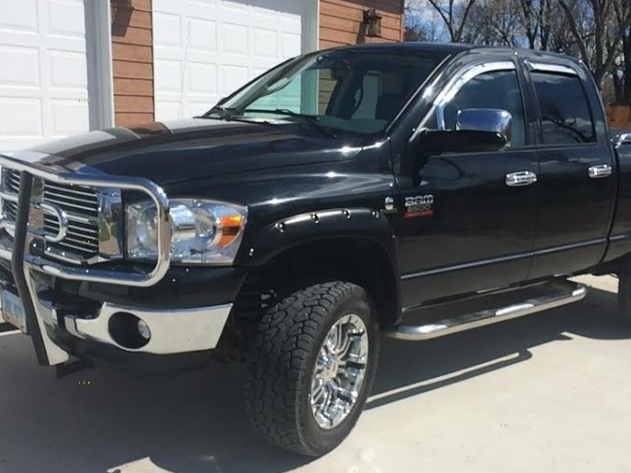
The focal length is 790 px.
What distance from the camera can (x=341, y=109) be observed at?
14.3 feet

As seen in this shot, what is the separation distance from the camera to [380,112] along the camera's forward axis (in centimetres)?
416

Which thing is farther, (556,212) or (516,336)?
(516,336)

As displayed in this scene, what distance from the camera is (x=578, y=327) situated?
603 centimetres

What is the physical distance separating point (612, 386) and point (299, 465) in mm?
2175

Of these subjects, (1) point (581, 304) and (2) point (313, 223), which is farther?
(1) point (581, 304)

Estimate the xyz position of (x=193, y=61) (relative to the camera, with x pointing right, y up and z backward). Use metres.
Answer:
(-1.33, 1.91, -8.73)

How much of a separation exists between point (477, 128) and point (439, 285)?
0.87m

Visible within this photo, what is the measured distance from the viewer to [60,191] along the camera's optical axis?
3.44 m

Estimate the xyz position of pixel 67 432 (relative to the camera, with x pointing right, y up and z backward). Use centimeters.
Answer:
(-123, -97, -395)

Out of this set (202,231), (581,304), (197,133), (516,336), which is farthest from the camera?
(581,304)

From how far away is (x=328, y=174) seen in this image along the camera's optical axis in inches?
142

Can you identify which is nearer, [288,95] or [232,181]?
[232,181]

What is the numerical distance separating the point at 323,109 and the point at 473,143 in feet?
3.13

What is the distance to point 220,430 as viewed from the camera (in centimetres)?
402

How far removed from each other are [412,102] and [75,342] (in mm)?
2037

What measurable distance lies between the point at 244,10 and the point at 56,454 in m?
6.59

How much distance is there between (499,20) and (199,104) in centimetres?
2282

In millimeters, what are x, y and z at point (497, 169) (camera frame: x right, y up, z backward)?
(1018, 372, -4393)

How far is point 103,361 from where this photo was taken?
3.39 m

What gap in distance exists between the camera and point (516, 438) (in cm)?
399

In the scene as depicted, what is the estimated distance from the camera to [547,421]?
165 inches

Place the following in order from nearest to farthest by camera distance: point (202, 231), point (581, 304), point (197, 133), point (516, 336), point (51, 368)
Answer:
point (202, 231) → point (197, 133) → point (51, 368) → point (516, 336) → point (581, 304)
